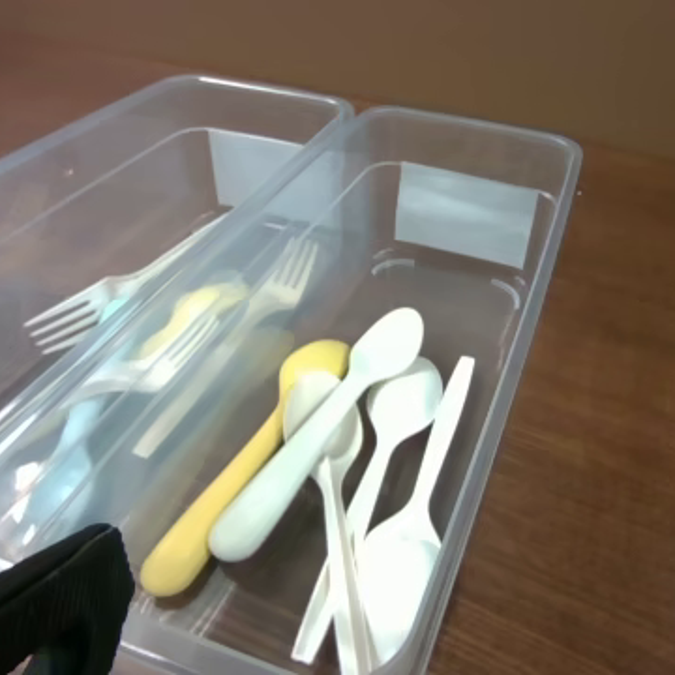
L/R of the white spoon located at (385, 349) w.r.t. gripper: left
the yellow spoon located at (177, 559) left-right relation to gripper: left
forward gap from fingertips along the approach axis to the white spoon located at (385, 349) (cm): 21.3
hand lateral shift for the pale handle located at (244, 525) (cm): 7.3 to the left
the pale handle located at (244, 525) distance along gripper axis (cm): 11.7
approach-axis distance from the fingertips to the yellow spoon located at (177, 559) (cm): 10.7
